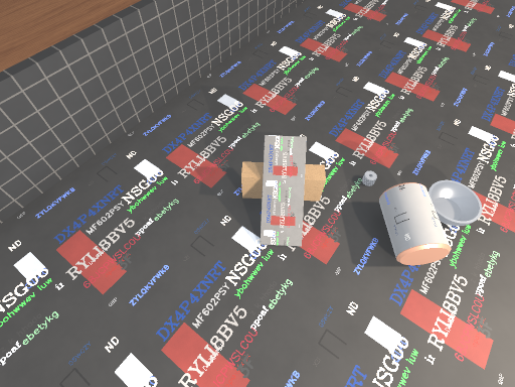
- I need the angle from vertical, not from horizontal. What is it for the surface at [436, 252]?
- 1°.
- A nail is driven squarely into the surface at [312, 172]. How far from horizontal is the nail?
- 90°.
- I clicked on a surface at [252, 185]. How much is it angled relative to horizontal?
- 90°.
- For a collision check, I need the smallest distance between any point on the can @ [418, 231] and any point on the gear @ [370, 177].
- 4.3 centimeters.
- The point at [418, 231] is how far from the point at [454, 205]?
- 15.8 centimeters.
